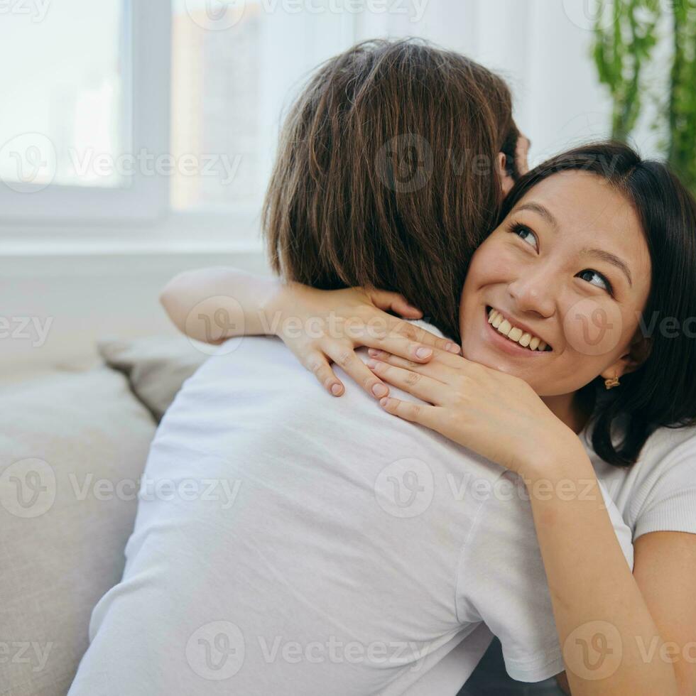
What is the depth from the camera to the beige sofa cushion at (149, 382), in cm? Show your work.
Opposite edges: (97, 342), (172, 401)
Actual size parallel to the image plane ~ 14.7 cm
Apparent size = sqrt((172 - 97)**2 + (401 - 342)**2) = 95 px
Focal length ~ 790 px
Depth = focal length * actual size / apparent size = 790 * 14.7 / 95 = 122.2 cm
